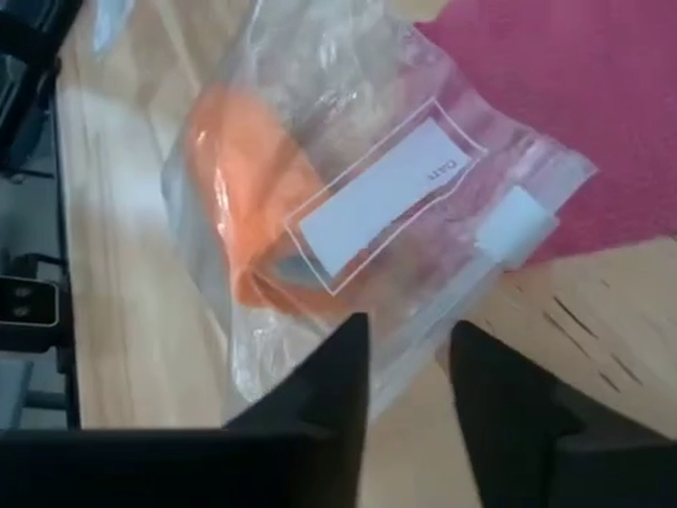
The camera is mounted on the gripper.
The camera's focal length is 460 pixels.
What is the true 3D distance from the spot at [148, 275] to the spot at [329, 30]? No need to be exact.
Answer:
around 184mm
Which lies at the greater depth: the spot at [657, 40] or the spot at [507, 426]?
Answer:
the spot at [657, 40]
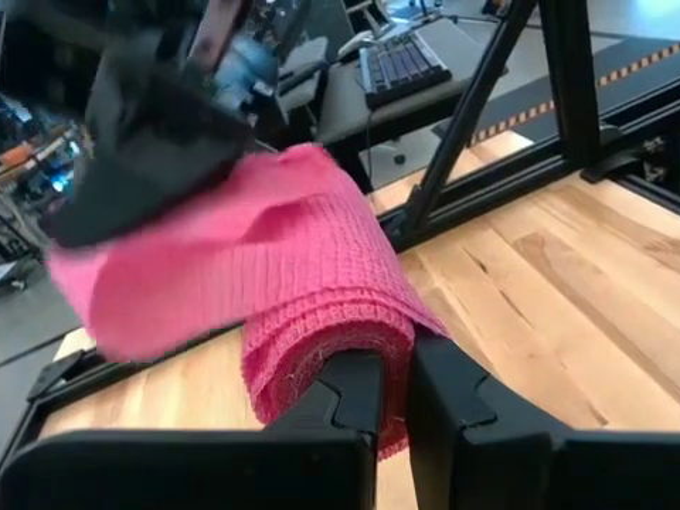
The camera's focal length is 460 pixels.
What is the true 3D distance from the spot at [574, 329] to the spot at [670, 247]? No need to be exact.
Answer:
around 125mm
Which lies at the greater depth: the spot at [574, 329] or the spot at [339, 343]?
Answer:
the spot at [574, 329]
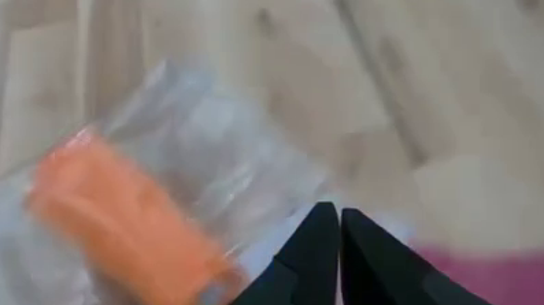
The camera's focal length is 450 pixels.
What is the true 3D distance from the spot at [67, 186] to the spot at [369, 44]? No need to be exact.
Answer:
around 201mm
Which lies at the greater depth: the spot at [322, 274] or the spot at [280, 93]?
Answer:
the spot at [280, 93]
